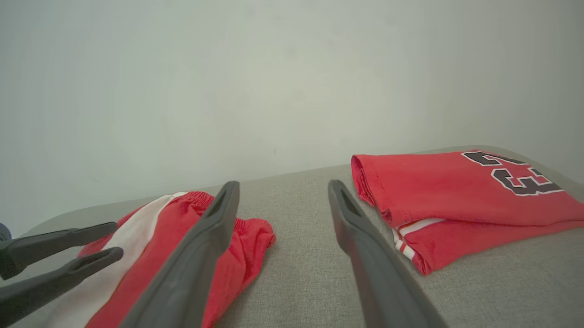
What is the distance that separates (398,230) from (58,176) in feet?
3.018

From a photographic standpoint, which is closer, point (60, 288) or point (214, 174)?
point (60, 288)

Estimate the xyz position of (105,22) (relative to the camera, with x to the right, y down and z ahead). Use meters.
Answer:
(-0.410, -0.308, 0.471)

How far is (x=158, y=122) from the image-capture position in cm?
55.9

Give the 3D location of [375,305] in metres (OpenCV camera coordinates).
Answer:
(0.023, 0.040, 0.061)

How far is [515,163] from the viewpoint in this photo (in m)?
0.272

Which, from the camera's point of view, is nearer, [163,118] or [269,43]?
[269,43]

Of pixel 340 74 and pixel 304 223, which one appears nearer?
pixel 304 223

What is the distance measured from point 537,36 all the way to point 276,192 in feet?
2.015

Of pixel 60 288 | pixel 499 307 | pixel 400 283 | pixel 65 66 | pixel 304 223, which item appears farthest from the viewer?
pixel 65 66

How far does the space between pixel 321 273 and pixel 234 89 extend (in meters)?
0.440

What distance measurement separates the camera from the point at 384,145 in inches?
21.71

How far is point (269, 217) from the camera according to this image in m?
0.306

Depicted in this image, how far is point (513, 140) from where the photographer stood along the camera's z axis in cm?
52.4

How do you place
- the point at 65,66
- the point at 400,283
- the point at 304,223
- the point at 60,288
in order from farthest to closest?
1. the point at 65,66
2. the point at 304,223
3. the point at 60,288
4. the point at 400,283

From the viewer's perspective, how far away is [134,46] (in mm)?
490

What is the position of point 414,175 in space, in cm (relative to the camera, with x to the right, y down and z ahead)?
(15.6, 1.7, 28.2)

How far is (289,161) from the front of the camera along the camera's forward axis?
58.5 centimetres

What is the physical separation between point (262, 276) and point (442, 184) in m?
0.228

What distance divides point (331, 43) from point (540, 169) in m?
0.410

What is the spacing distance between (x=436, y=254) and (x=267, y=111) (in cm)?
43.7

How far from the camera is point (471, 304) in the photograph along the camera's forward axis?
16.7 cm

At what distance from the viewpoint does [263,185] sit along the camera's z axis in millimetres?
404
